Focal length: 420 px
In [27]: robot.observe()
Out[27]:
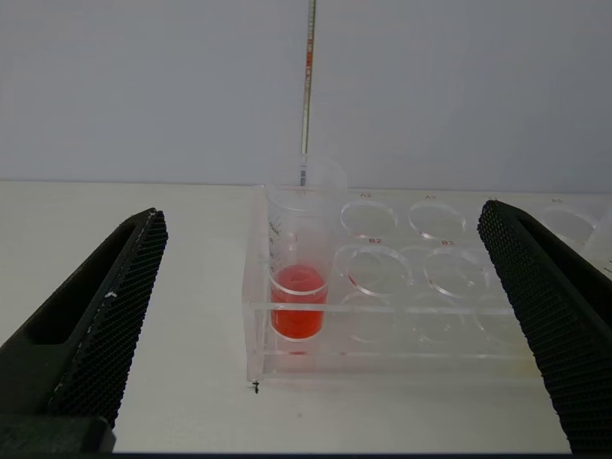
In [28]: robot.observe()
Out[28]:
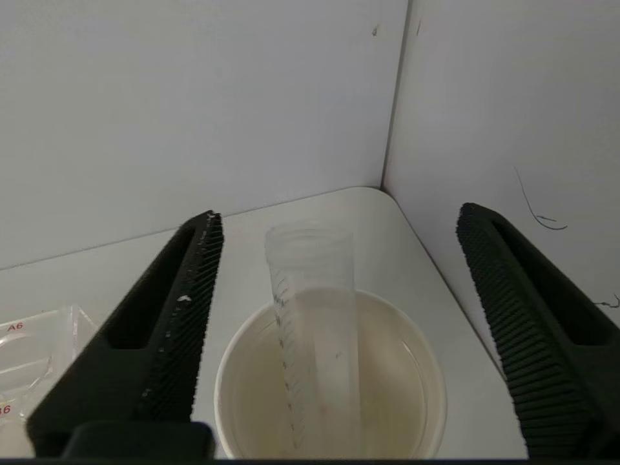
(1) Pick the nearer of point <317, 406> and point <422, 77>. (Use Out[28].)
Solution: point <317, 406>
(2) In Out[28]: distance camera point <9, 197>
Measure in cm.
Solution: 24.7
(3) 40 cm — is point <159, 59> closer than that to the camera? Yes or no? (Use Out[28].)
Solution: Yes.
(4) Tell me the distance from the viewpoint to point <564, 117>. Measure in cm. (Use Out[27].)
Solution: 31.9
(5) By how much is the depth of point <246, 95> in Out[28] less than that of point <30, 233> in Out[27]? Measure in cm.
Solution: 5.0
